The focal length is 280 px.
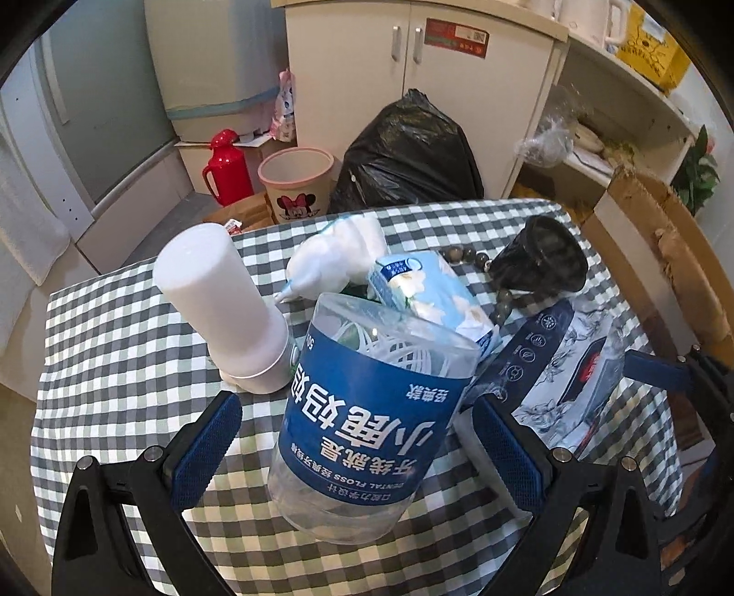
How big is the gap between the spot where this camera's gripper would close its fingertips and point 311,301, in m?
0.075

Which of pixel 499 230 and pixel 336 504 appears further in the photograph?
pixel 499 230

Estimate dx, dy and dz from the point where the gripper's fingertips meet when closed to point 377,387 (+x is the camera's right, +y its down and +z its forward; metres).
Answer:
(0.006, -0.016, -0.060)

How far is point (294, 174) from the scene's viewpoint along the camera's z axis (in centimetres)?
83.1

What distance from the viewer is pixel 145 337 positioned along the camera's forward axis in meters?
0.163

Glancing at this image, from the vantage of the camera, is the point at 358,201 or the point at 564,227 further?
the point at 358,201

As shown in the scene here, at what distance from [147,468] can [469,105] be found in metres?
0.801

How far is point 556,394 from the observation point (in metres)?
0.109

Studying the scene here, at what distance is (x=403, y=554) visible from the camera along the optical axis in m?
0.106

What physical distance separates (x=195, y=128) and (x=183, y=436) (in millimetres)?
1123

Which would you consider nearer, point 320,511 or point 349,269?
point 320,511

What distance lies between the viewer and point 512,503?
4.37 inches

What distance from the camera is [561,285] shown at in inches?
5.87

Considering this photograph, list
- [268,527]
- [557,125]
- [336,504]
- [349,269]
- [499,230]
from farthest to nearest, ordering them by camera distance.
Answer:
1. [557,125]
2. [499,230]
3. [349,269]
4. [268,527]
5. [336,504]

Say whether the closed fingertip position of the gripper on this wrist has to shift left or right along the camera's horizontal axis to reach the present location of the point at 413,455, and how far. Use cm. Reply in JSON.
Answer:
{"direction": "right", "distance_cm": 1.7}

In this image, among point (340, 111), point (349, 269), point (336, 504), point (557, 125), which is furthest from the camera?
point (340, 111)

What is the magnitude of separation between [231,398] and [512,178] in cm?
83.0

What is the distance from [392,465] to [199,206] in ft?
4.218

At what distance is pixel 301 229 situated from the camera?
217mm

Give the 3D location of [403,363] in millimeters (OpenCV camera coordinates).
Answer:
(12, 12, 70)

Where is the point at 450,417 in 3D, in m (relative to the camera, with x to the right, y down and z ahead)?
(0.029, 0.032, 0.081)

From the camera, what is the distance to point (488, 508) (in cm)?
11.7

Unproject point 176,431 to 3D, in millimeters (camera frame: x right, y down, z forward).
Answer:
(-108, 70, 135)

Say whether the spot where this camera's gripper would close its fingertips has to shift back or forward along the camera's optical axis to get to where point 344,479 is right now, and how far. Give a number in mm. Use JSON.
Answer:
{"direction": "back", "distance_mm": 55}

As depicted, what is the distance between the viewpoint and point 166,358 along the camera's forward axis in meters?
0.157

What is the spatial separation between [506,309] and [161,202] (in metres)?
1.315

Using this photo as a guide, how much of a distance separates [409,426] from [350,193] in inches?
27.63
